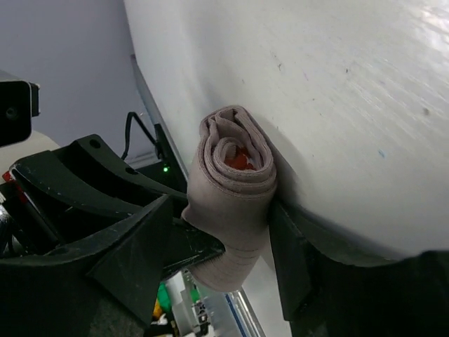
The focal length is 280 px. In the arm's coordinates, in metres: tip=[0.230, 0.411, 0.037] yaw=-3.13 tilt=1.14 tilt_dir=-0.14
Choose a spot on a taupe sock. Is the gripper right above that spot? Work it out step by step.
Taupe sock: at (229, 199)
Where the gripper would land: (262, 186)
Gap right in the picture ≈ 0.015 m, after correcting for the viewing angle (in raw pixels, the point is left of the landing spot)
Gap up in the picture ≈ 0.019 m, after correcting for the viewing angle (in raw pixels, the point is below the landing spot)
Picture right, in the arm's axes = (cos(yaw), sin(yaw)) = (cos(-3.13), sin(-3.13)) = (-1.000, -0.012)
Picture up, in the arm's axes = (-sin(yaw), cos(yaw)) = (0.012, -1.000)
Move = gap right · picture right + gap up · picture up = 0.015 · (-1.000, -0.012) + 0.019 · (0.012, -1.000) = (-0.015, -0.019) m
Goal = tip + move = (0.230, 0.411) + (-0.015, -0.019) = (0.215, 0.392) m
Distance to move = √((-0.015)² + (-0.019)²) = 0.024 m
Lined up (within 0.02 m)? 0.024 ≥ 0.02, so no
